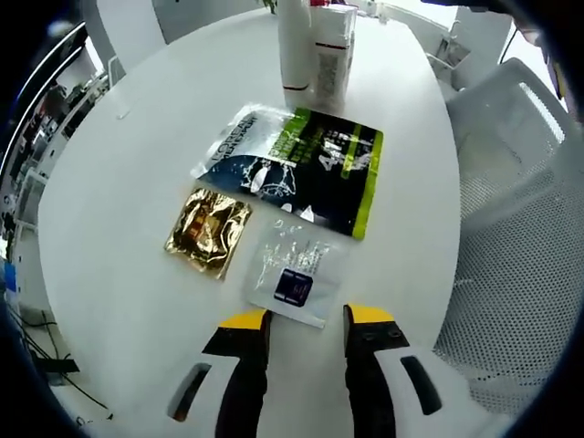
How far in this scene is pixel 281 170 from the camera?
0.158 meters

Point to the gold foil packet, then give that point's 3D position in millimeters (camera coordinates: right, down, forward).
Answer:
[209,231], at (-69, 9, 143)

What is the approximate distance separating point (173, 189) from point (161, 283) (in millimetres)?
89

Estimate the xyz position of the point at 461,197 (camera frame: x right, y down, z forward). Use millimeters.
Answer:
(176, -23, 150)

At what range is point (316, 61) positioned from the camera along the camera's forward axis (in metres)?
0.130

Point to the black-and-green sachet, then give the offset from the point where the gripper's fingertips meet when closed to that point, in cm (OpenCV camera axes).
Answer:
(301, 167), offset (0.7, -9.4, 3.4)

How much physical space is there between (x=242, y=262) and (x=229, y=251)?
0.013 m

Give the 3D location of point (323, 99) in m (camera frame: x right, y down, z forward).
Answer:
(0.028, -0.123, 0.169)

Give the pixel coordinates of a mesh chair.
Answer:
(520, 246)

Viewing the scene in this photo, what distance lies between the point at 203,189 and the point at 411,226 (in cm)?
18.0

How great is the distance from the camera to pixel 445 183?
156 millimetres

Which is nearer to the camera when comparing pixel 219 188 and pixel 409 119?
pixel 219 188

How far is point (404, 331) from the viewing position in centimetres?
11.2

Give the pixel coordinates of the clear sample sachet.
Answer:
(297, 271)

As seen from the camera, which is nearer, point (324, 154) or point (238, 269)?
point (238, 269)

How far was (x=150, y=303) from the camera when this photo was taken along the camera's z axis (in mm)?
121

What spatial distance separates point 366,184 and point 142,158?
261mm

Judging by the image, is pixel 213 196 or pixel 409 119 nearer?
pixel 213 196

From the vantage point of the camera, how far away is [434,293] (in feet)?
0.393

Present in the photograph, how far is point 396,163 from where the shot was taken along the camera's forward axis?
0.534 ft

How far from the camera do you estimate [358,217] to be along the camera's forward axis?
0.144 m
